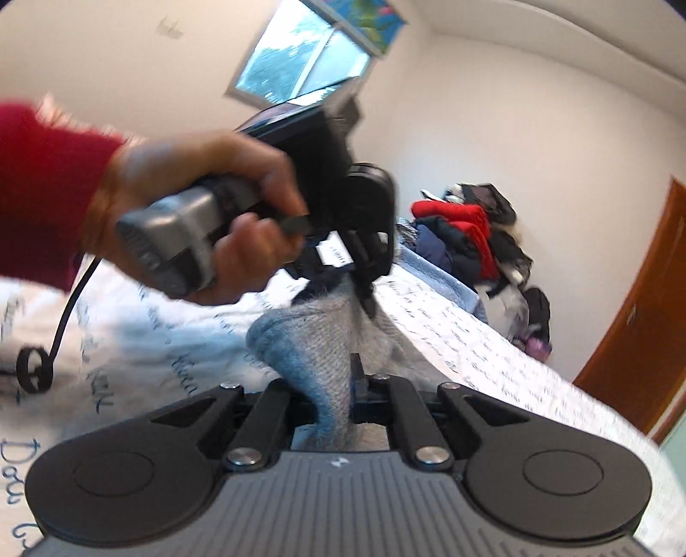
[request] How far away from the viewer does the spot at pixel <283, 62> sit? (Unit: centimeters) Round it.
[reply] 193
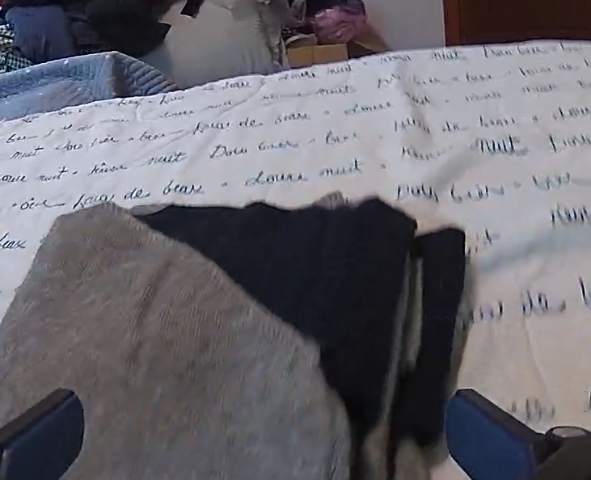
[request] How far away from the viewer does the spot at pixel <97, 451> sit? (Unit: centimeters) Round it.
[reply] 21
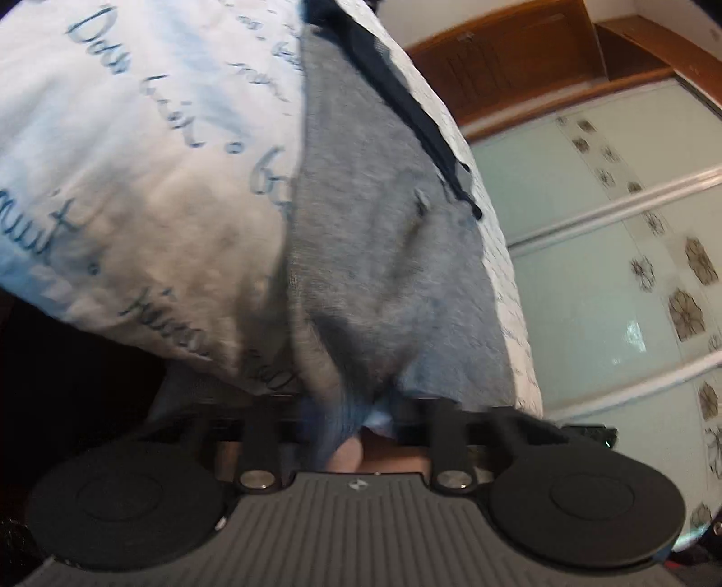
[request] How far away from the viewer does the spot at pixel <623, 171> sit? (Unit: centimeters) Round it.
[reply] 104
